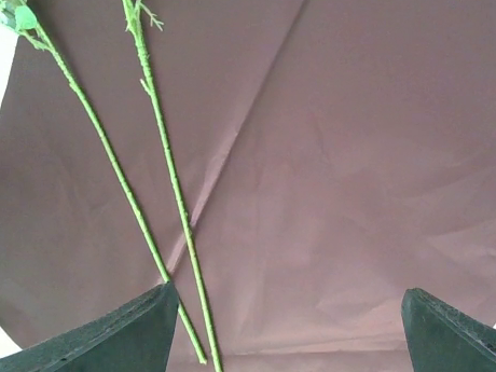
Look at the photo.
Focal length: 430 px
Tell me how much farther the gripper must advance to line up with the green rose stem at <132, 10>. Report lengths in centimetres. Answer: Approximately 31.6 centimeters
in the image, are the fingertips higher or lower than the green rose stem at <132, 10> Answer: Lower
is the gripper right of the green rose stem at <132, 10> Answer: Yes
